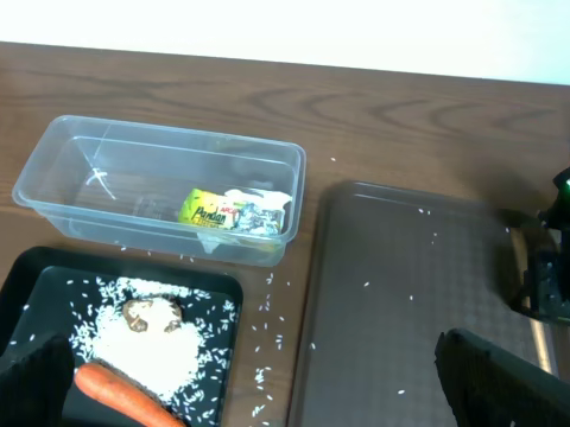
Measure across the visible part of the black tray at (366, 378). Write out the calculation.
Real size ≈ 26.2 cm
Edges: (306, 301), (531, 334)
Apparent size = sqrt((531 - 306)^2 + (334 - 301)^2) = 227 px
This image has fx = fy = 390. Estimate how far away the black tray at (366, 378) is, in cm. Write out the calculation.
Distance from the camera = focal length * real size / apparent size = 390 * 26.2 / 227 = 45.0 cm
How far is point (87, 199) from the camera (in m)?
0.53
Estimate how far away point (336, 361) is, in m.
0.43
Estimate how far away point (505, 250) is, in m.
0.49
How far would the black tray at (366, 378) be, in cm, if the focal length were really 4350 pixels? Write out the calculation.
Distance from the camera = focal length * real size / apparent size = 4350 * 26.2 / 227 = 502.1 cm
